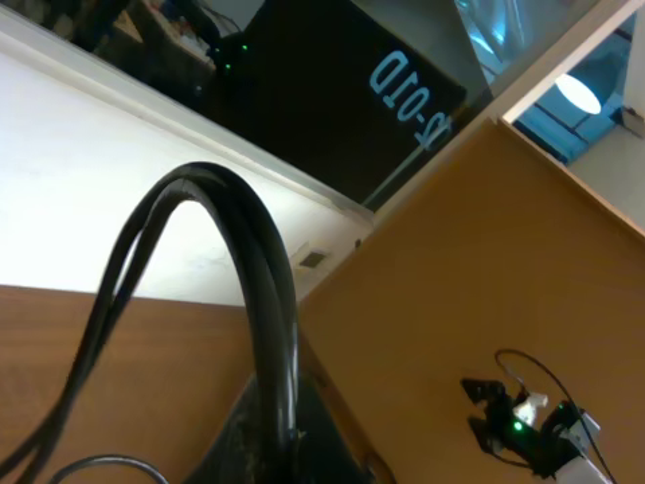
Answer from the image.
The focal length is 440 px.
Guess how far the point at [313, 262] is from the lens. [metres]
1.206
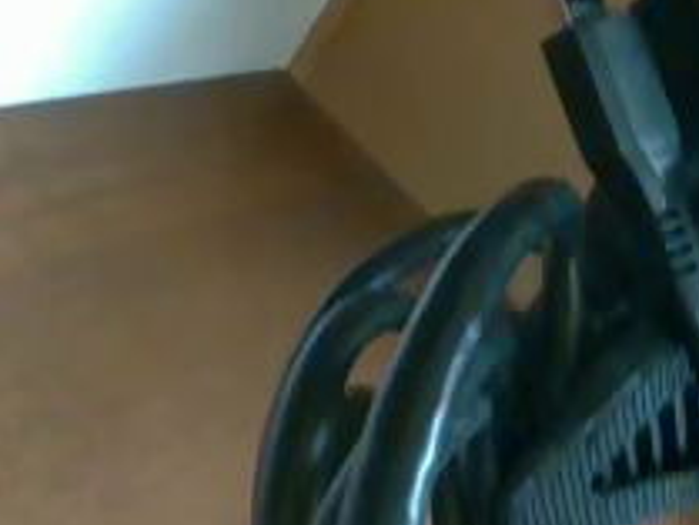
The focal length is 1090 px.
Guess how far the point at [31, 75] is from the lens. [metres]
0.870
